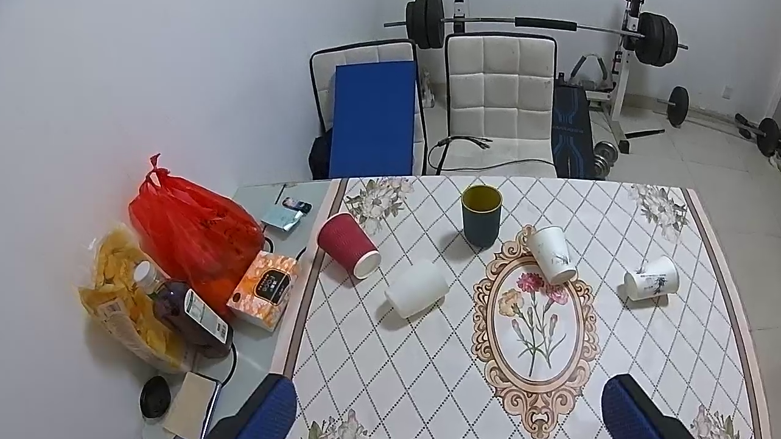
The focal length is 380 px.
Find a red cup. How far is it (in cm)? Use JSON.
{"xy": [340, 238], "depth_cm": 67.1}
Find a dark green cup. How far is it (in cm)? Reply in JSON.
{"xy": [482, 200], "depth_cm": 69.1}
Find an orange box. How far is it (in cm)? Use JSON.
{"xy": [259, 299], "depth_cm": 62.8}
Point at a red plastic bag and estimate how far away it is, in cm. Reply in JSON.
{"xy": [198, 235], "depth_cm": 59.9}
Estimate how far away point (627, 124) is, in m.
2.23
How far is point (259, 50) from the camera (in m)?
0.88
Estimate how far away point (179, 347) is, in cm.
56.2
